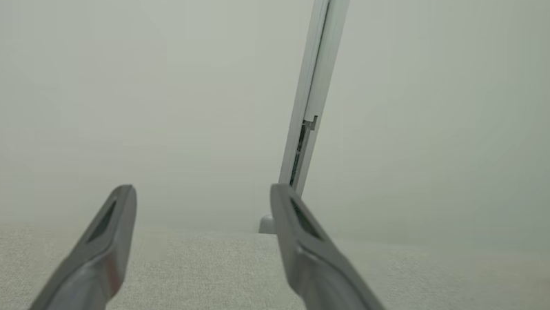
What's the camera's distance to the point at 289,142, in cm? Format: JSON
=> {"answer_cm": 81.4}
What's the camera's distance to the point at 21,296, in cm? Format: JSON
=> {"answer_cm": 29.4}
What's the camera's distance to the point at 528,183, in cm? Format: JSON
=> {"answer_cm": 97.5}
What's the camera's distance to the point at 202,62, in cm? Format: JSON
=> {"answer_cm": 69.9}
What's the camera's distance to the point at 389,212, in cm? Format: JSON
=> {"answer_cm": 94.3}
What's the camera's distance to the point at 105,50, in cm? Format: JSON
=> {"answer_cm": 63.7}
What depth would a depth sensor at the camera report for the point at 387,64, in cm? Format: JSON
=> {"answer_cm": 80.1}
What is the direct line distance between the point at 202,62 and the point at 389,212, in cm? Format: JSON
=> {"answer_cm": 60.9}
